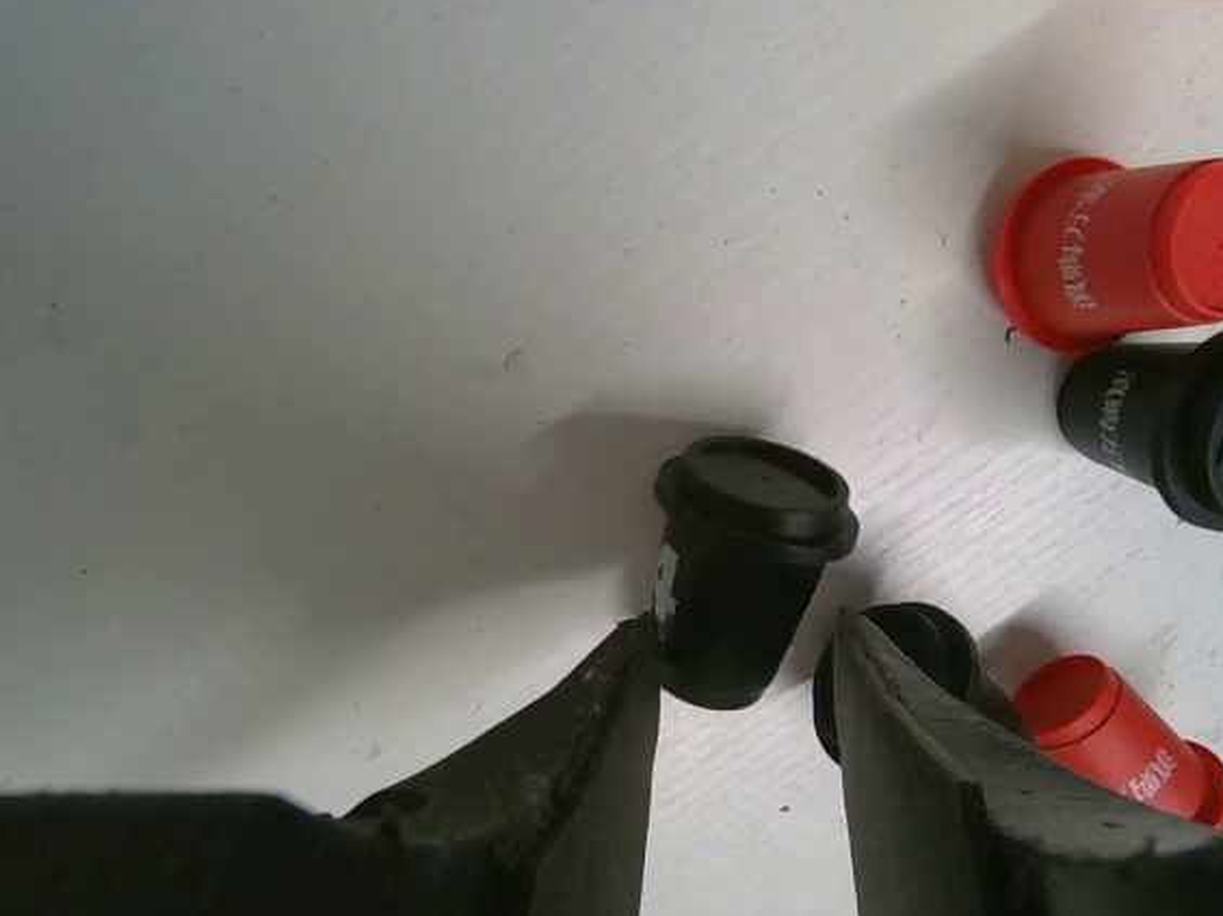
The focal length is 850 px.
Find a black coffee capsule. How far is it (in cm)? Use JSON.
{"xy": [763, 516], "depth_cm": 13.2}
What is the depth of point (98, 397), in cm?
13.6
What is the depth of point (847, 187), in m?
0.155
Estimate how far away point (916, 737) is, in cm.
9.1
